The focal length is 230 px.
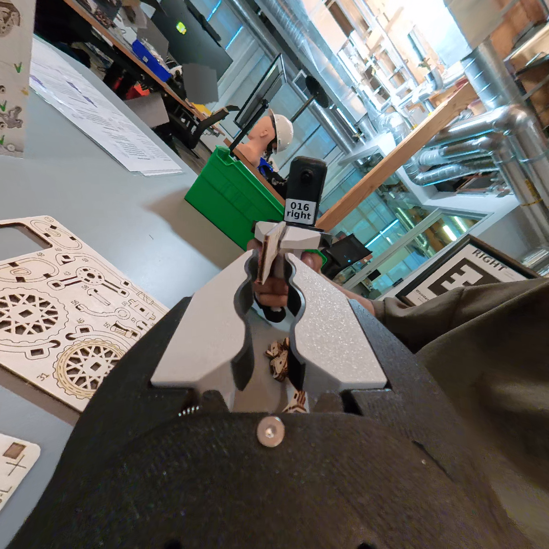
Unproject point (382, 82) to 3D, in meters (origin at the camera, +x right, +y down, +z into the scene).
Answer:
(1.664, -2.955, 3.550)

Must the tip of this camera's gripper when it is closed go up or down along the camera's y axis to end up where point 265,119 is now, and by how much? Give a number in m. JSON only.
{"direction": "up", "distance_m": 1.020}

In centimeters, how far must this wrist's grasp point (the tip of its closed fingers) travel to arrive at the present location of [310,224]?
17.0

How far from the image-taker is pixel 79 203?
197 mm

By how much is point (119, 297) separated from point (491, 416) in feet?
1.181

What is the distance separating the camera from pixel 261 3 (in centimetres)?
405.4

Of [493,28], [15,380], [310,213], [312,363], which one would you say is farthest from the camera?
[493,28]

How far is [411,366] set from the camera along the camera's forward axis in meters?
0.068

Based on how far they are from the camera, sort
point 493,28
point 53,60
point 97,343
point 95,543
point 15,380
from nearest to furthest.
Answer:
point 95,543
point 15,380
point 97,343
point 53,60
point 493,28

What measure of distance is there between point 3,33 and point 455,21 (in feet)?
9.344

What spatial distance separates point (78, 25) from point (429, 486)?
100.90 inches

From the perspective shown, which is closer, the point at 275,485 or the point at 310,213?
the point at 275,485

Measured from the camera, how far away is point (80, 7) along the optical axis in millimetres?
1382

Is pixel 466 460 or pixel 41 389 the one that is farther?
pixel 41 389

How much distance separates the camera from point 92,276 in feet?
0.510

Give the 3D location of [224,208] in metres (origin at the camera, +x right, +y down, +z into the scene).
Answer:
(-0.087, -0.115, 0.402)

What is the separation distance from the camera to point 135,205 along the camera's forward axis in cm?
26.3

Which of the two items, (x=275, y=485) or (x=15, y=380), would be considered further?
(x=15, y=380)

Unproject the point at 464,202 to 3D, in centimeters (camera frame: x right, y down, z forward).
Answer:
(264.7, -100.3, 321.3)

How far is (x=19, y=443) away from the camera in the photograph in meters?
0.084

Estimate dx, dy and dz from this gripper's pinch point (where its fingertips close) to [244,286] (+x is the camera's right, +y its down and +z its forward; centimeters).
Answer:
(-1.3, 2.0, -5.2)

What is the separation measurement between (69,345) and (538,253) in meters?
3.699

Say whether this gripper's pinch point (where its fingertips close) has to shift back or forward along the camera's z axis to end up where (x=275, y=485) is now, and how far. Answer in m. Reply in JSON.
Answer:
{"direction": "back", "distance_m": 0.110}

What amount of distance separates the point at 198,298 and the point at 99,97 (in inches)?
21.69

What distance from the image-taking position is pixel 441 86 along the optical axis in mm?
2278

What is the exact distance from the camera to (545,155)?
6.050 feet

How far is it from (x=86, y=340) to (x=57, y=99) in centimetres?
36.0
